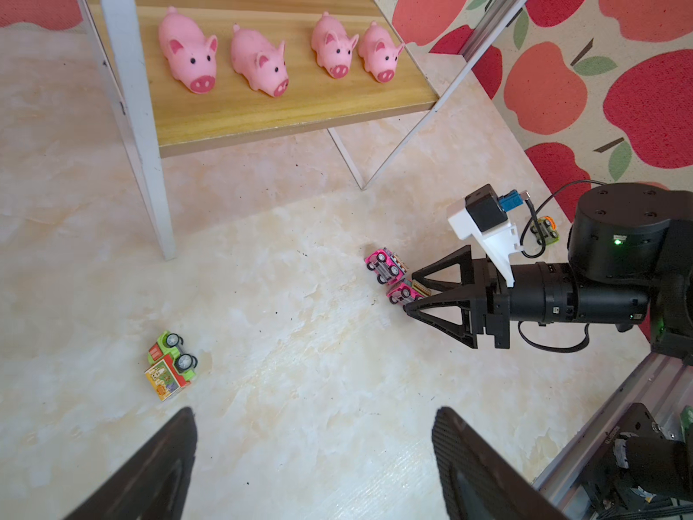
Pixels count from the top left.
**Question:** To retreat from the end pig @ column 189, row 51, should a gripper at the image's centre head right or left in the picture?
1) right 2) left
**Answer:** 1

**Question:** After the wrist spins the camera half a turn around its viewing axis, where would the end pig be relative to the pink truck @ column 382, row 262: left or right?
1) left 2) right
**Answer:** 2

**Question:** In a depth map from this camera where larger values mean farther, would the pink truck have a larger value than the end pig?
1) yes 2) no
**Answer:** 1

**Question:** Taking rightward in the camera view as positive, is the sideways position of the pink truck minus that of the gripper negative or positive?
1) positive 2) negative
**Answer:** 1

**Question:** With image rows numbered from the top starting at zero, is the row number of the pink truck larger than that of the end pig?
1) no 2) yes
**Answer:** 2

